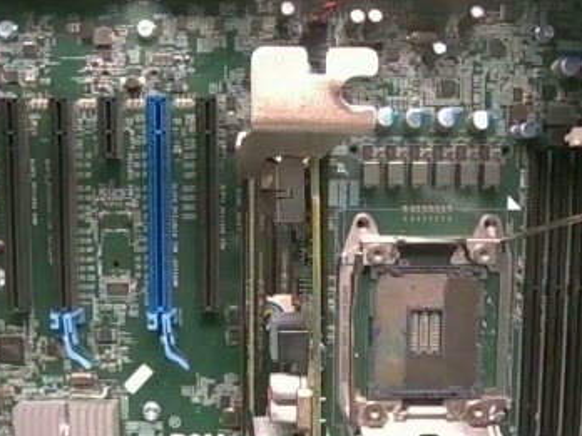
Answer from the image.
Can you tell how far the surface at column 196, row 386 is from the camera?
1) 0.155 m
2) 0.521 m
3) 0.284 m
3)
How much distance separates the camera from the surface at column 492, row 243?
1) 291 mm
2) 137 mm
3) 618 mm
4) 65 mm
1)
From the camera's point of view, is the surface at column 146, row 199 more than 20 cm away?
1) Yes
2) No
1)
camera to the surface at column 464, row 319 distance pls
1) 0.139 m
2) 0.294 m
2)
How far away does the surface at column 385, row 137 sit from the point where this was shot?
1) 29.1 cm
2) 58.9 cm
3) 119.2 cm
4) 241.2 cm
1)
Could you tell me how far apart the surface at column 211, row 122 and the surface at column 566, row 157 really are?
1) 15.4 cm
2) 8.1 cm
1)
